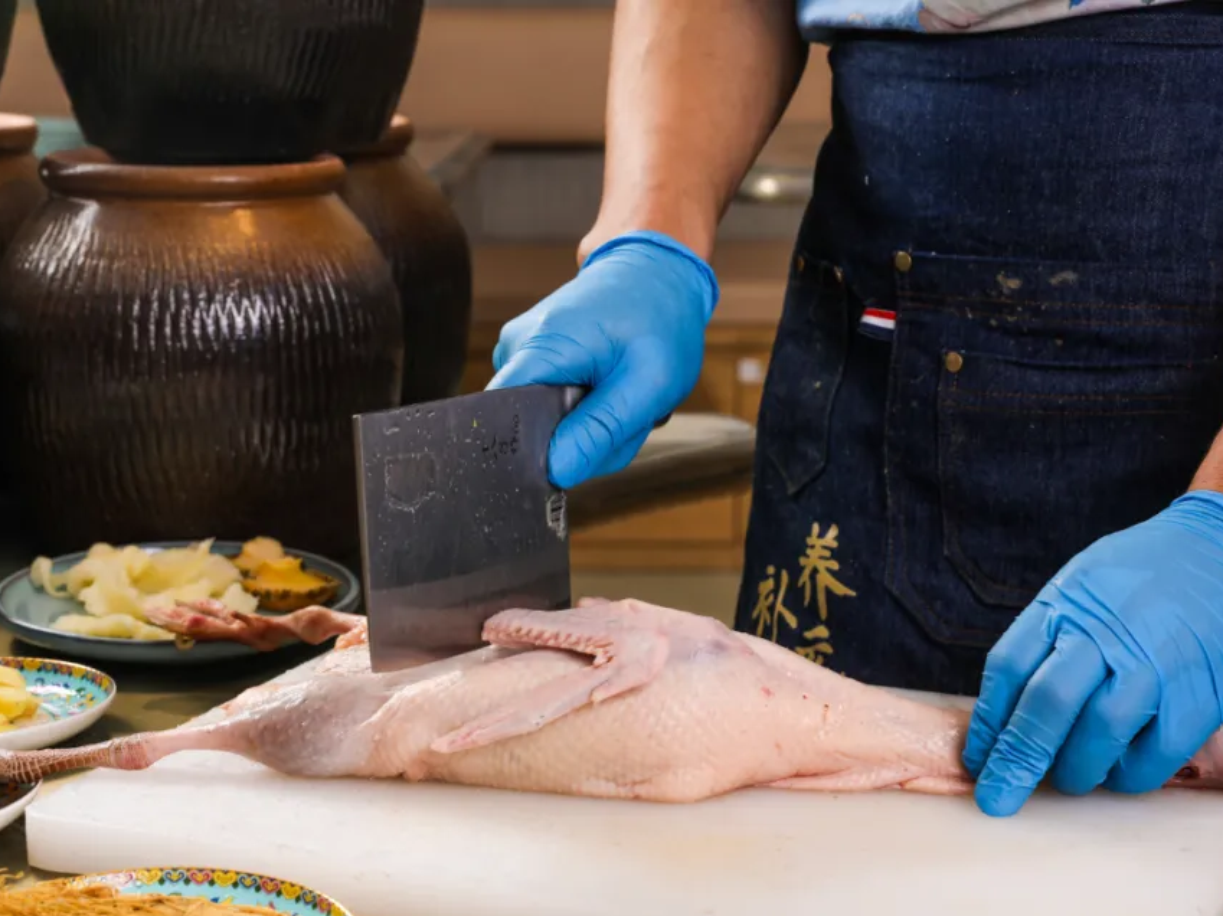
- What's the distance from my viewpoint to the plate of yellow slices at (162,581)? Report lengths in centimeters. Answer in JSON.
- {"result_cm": 170.6}
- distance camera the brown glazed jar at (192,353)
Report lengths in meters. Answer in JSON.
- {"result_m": 1.771}
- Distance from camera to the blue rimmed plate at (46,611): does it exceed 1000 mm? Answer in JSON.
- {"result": true}
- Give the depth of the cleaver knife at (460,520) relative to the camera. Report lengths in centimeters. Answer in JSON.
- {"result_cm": 147.8}
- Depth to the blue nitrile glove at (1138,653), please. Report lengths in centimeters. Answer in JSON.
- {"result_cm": 139.7}
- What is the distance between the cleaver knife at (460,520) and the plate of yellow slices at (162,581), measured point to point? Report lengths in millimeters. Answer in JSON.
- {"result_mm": 306}
